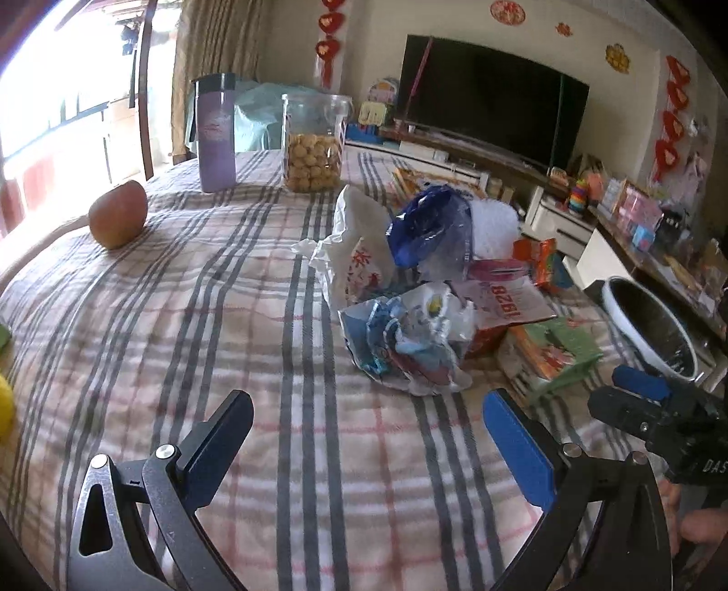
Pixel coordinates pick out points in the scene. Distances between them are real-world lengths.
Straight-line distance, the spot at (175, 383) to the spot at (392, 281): 16.6 cm.
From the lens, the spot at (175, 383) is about 14.1 cm away.
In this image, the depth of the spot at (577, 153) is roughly 125.0 cm.
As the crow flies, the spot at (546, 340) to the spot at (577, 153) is 198.9 cm.
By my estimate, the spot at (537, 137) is 122.2 cm from the camera.
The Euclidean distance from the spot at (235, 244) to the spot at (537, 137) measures 179.9 cm.
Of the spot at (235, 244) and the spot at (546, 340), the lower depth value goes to the spot at (546, 340).
